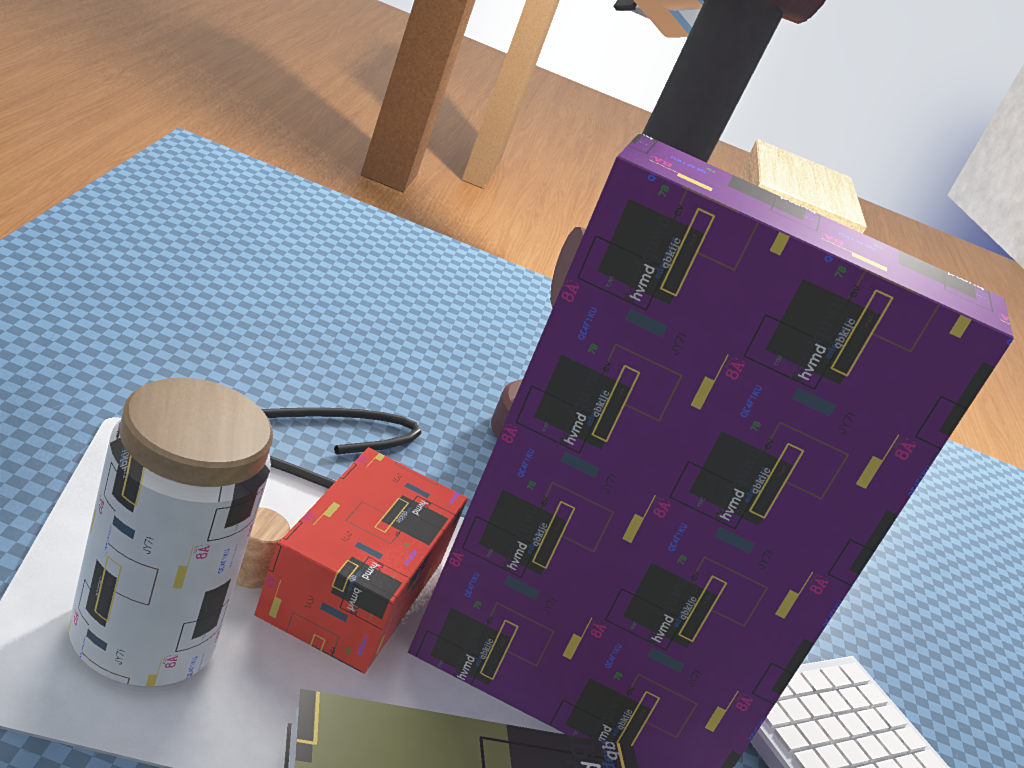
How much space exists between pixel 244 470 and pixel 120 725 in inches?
5.93

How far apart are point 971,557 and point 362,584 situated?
24.95 inches

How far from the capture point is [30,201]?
256.6 cm

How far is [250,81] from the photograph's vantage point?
3.66m

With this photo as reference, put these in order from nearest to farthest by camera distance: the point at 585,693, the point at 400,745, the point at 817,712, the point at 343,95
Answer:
the point at 400,745, the point at 585,693, the point at 817,712, the point at 343,95

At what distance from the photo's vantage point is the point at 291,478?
799mm

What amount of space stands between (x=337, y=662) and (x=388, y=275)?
51.0cm

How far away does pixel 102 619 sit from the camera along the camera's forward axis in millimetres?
585

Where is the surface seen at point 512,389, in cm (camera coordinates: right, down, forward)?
(0.0, 0.4, 93.8)

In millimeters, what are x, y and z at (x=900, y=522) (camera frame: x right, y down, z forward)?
(348, 124, 1054)

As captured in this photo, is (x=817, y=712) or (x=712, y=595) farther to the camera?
(x=817, y=712)

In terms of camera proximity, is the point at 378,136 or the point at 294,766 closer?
the point at 294,766

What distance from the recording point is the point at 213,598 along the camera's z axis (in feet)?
1.94

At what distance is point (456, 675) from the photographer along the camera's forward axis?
27.30 inches

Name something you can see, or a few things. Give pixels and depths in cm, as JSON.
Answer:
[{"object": "jar", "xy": [169, 530], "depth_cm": 55.2}]

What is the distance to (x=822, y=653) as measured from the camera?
0.85 m

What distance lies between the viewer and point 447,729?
62.2 centimetres

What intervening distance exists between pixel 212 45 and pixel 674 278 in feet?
11.74
